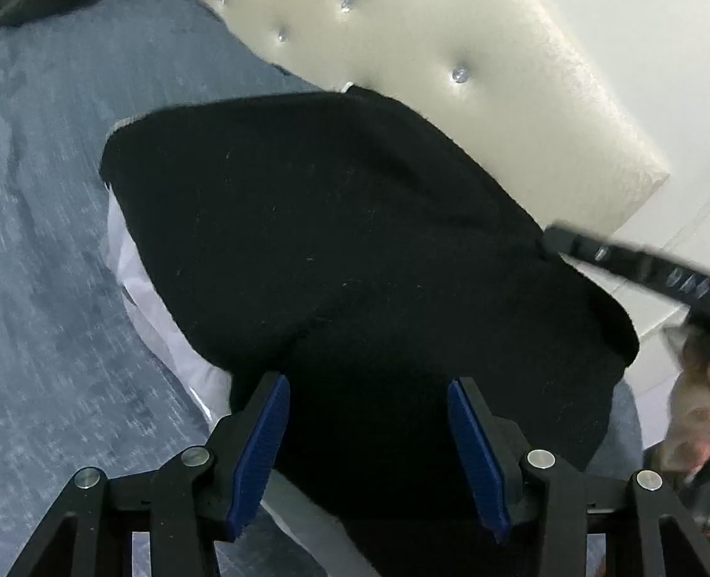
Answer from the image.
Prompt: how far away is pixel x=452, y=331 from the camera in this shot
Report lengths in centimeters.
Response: 14.5

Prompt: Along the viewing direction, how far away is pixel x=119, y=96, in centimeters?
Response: 38.2

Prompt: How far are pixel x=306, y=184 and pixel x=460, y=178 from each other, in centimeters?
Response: 9.1

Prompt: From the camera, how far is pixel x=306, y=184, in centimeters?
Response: 18.1

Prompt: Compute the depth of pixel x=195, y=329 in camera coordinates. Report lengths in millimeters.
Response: 139

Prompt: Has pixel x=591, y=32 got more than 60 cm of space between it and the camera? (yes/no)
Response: No

